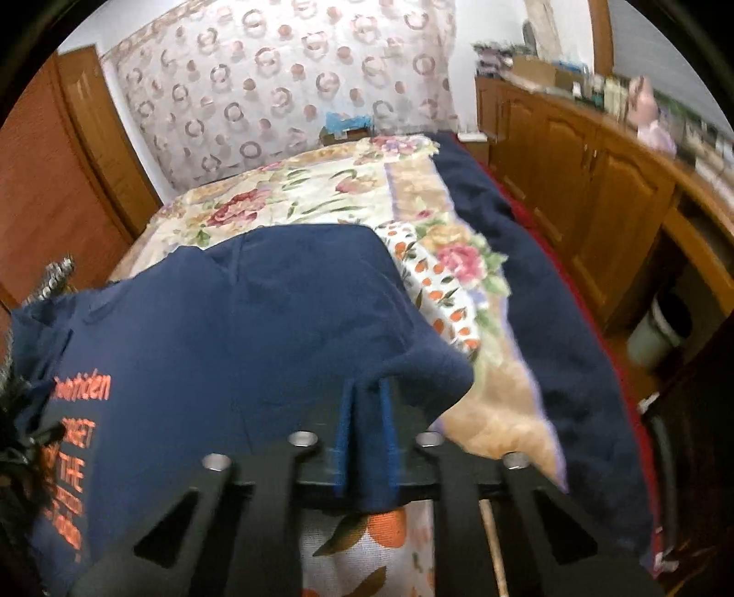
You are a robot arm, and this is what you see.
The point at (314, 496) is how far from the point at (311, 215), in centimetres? It comes to 72.5 centimetres.
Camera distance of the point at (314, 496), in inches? About 2.4 inches.
